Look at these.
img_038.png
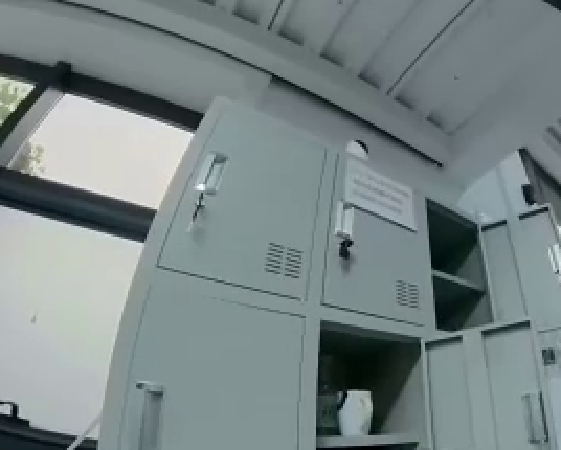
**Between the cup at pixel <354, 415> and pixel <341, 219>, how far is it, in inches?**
Roughly 16.9 in.

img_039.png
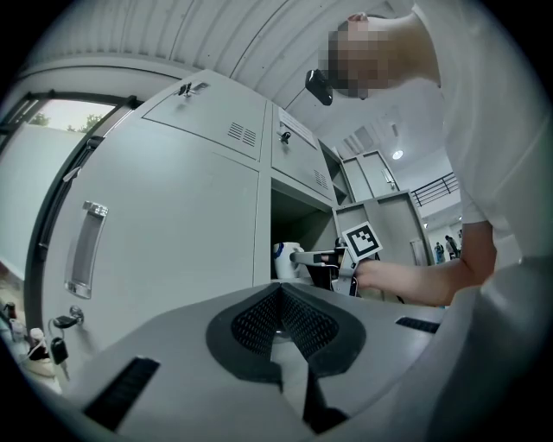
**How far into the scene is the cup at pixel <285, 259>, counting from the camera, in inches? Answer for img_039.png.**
13.0 in.

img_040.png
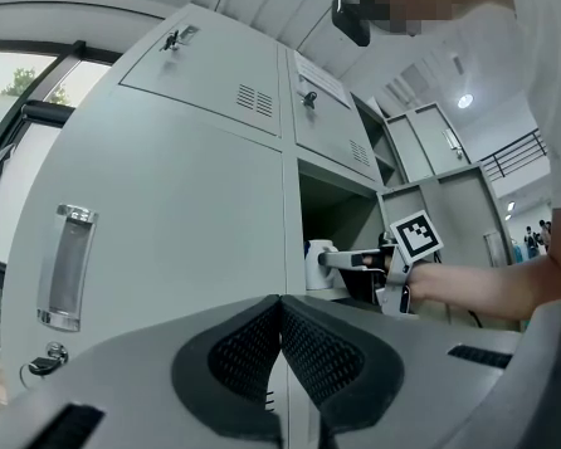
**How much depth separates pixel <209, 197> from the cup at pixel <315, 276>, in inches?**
Roughly 6.0 in.

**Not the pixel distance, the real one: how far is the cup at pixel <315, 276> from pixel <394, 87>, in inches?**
Straight line: 195.9 in.

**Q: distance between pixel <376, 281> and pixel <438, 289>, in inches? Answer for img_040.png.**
I'd say 3.9 in.

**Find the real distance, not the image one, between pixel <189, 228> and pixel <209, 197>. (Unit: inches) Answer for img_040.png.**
My estimate is 1.7 in.

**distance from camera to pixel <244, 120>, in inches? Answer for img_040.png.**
10.5 in, roughly.

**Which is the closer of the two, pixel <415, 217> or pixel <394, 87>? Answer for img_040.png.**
Pixel <415, 217> is the nearer one.

